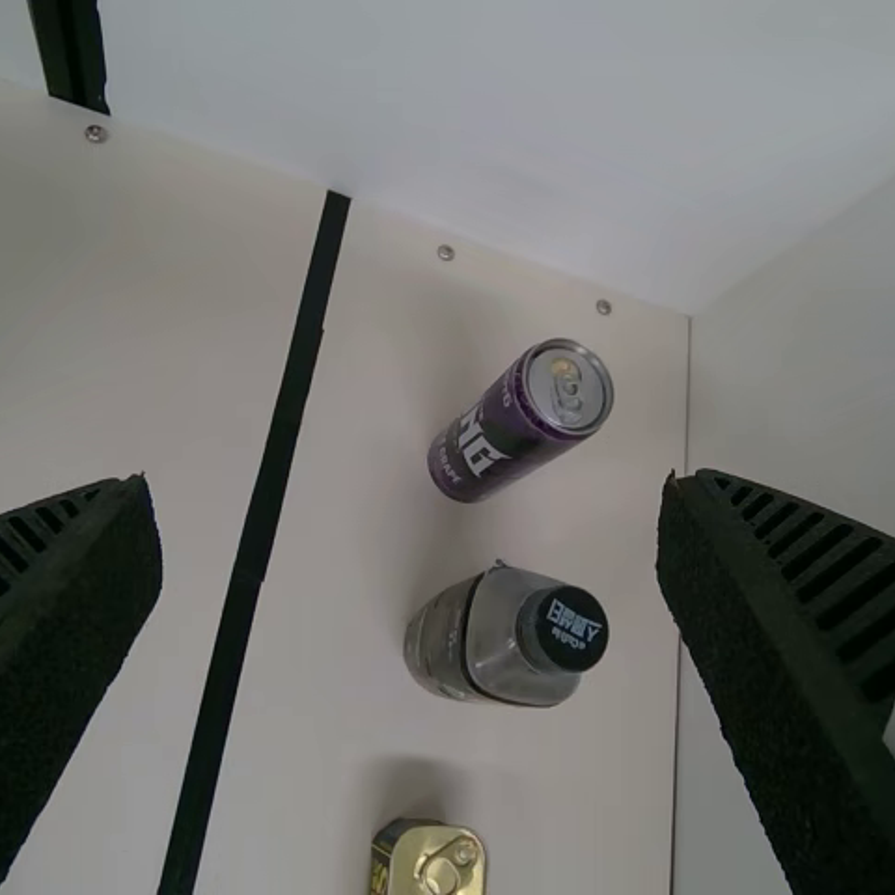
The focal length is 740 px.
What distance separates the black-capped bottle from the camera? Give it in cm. 34.1 cm
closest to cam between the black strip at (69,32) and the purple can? the purple can
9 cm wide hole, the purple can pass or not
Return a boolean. true
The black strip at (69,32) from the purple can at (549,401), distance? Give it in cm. 37.3 cm
